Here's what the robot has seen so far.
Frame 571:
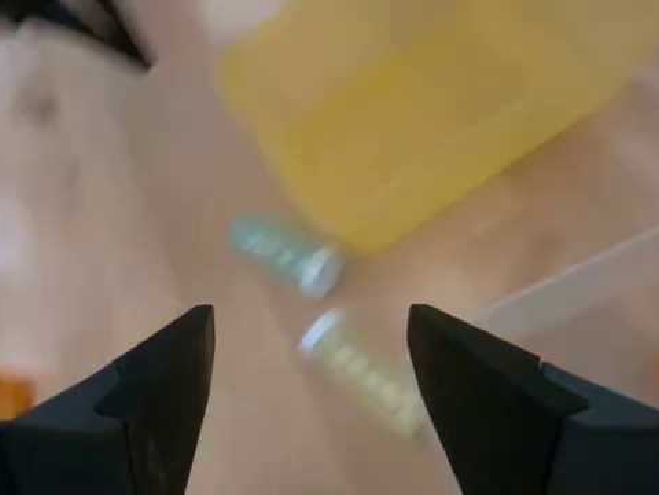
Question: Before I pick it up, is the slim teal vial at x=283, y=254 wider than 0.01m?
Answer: Yes.

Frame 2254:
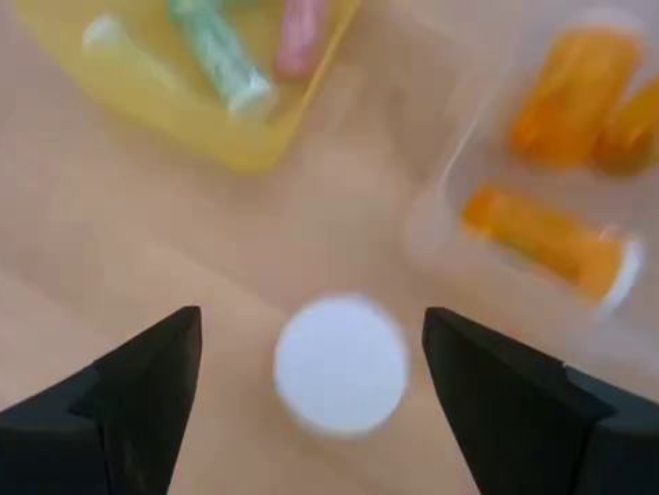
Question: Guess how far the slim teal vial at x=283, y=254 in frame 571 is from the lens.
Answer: 0.242m.

